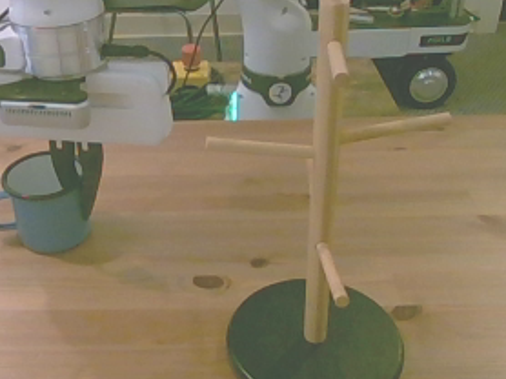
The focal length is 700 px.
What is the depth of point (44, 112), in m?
0.689
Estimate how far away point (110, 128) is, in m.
0.682
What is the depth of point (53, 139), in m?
0.712
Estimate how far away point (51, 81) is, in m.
0.657
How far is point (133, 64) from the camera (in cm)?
65.7
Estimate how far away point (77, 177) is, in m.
0.730
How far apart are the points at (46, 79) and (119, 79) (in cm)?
6.8
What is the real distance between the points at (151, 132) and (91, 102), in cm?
6.4
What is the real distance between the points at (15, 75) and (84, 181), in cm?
13.3
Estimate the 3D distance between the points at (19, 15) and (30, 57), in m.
0.038
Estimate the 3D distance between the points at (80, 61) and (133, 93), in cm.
5.8
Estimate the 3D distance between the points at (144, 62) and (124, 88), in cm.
3.0
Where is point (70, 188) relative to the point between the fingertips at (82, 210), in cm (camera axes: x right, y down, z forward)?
-1.0, -2.4, -2.5
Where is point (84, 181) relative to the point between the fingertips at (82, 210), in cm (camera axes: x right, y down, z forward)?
0.6, -3.2, -3.4
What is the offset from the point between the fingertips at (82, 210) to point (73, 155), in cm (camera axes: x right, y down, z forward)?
-0.5, -5.8, -3.4
